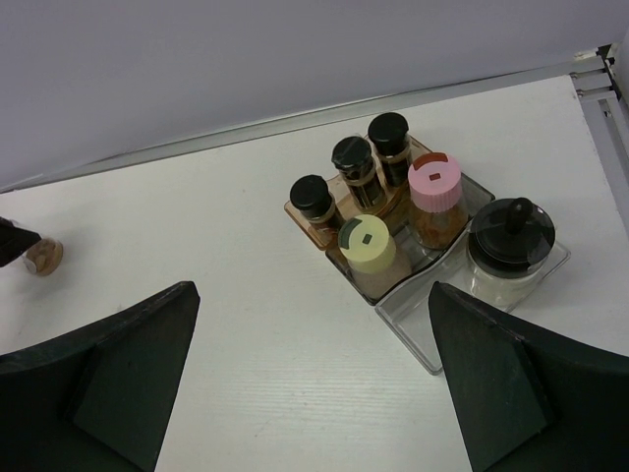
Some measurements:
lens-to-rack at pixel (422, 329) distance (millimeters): 400
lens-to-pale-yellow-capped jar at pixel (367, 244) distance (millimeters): 343
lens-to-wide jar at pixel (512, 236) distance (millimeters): 298
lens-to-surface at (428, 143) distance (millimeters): 492
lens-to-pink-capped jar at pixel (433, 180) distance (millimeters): 347
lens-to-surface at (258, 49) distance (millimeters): 494
